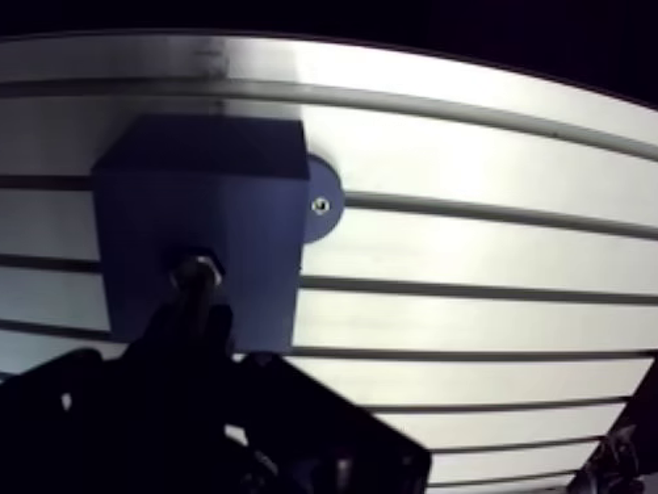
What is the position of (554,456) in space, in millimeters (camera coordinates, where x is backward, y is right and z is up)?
(-382, 201, -180)

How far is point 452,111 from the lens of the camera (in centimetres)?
23.1

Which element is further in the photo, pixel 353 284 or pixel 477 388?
pixel 477 388

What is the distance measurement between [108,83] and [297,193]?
0.119 m

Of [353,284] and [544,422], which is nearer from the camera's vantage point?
[353,284]

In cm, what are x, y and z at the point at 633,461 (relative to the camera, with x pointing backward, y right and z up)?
(-176.0, 135.3, -91.5)

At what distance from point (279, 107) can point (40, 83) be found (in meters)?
0.119

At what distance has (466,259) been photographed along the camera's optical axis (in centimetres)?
26.7

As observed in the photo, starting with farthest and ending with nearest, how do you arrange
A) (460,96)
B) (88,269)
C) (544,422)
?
(544,422)
(88,269)
(460,96)

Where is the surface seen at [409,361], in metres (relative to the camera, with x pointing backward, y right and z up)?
(-0.304, 0.050, -0.071)

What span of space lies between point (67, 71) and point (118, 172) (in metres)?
0.086

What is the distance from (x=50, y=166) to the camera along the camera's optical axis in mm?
220

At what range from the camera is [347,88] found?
0.730 feet

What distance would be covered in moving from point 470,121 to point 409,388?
0.173 meters

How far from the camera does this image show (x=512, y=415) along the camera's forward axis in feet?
1.125

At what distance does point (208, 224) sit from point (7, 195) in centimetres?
14.3

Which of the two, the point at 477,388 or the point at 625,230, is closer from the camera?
the point at 625,230

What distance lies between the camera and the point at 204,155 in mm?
174

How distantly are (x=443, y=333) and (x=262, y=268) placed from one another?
0.154m

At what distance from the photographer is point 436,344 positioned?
0.297m

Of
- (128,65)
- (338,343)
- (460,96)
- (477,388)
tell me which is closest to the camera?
(128,65)

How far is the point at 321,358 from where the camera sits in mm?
297

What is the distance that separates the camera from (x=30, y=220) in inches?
9.23
